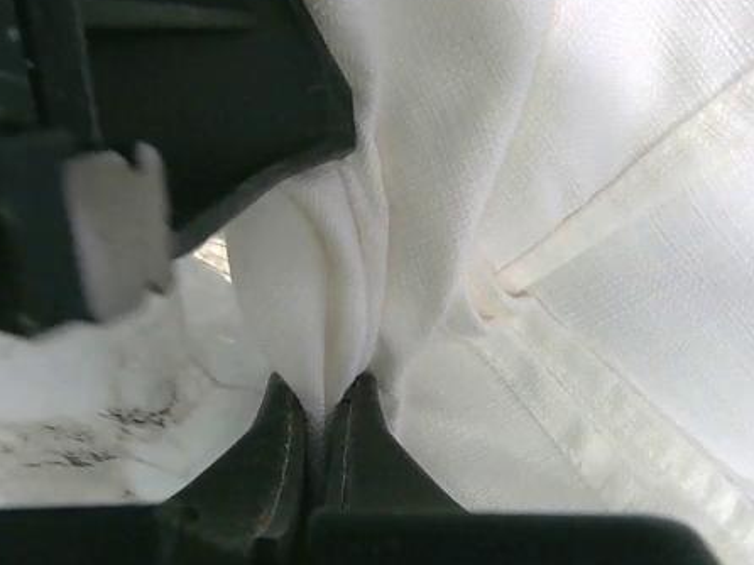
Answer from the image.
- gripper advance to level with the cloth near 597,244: 2.0 centimeters
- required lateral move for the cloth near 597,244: right
